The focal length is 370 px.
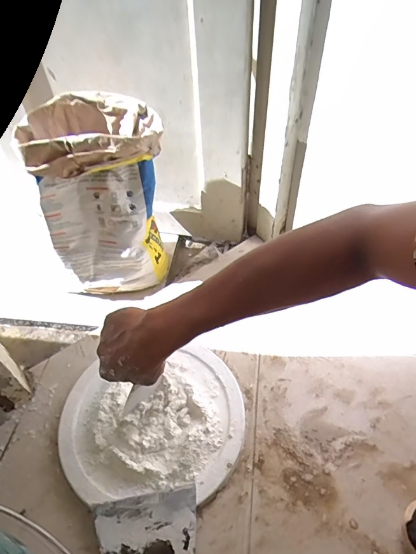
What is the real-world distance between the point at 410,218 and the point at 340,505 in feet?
1.470

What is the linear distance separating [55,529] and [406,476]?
1.745 ft

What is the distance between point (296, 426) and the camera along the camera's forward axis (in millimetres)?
620

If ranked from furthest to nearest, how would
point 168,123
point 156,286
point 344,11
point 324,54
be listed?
1. point 156,286
2. point 168,123
3. point 324,54
4. point 344,11

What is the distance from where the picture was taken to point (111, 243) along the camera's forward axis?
0.772m

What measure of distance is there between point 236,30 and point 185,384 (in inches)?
24.04

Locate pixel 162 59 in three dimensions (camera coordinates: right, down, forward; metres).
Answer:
(-0.086, -0.412, 0.690)

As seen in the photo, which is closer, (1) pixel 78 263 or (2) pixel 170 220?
(1) pixel 78 263

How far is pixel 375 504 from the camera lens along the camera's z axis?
0.541 meters

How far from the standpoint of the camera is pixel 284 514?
0.534 m

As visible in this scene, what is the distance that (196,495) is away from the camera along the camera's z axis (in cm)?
53.5

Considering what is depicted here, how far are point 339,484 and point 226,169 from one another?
25.45 inches

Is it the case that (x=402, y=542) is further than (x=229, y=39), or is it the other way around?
(x=229, y=39)

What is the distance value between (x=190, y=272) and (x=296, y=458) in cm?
46.2

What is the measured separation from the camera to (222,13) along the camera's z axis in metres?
0.588

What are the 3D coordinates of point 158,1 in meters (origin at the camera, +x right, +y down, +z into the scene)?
(-0.083, -0.466, 0.617)

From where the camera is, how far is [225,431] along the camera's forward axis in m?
0.601

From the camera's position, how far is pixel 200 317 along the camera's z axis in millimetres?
374

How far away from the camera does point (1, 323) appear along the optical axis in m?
0.867

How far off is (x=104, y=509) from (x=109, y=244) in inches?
18.93

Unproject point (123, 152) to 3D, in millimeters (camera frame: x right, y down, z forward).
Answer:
(-146, -213, 626)

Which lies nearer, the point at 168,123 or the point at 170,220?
the point at 168,123

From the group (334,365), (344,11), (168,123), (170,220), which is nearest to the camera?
(344,11)
